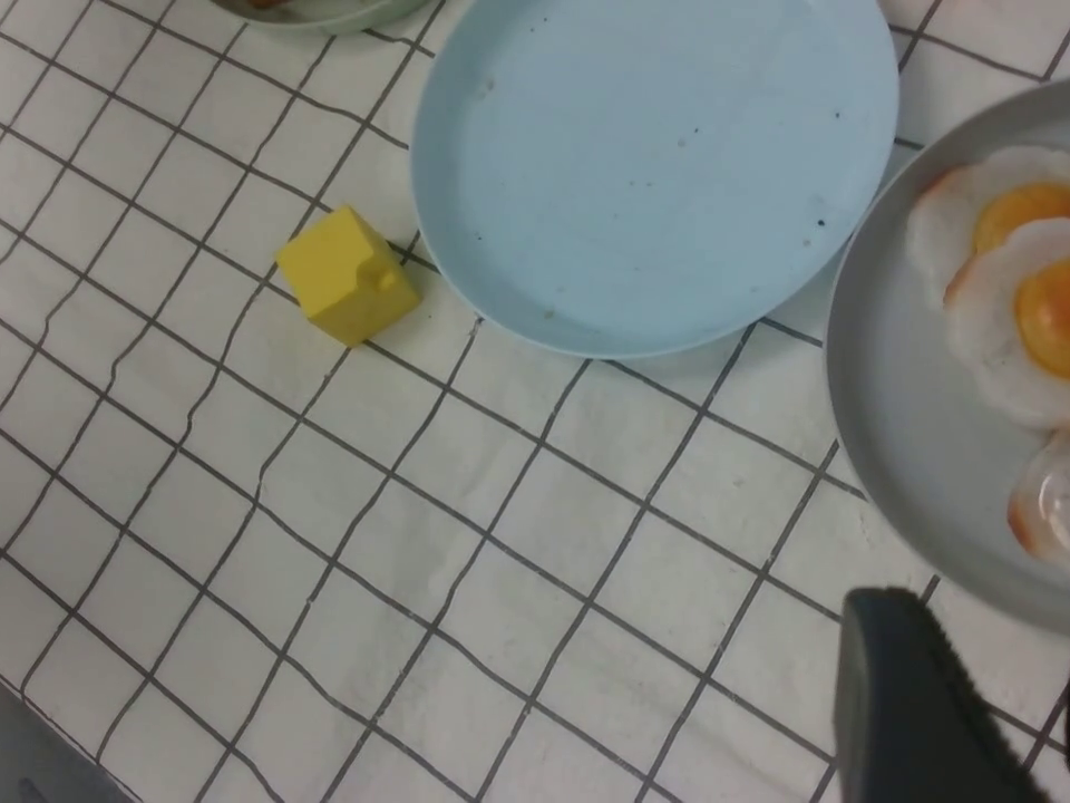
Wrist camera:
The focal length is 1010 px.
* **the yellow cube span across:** 41 mm
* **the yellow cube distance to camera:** 384 mm
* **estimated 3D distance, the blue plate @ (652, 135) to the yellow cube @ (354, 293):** 131 mm
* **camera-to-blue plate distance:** 396 mm
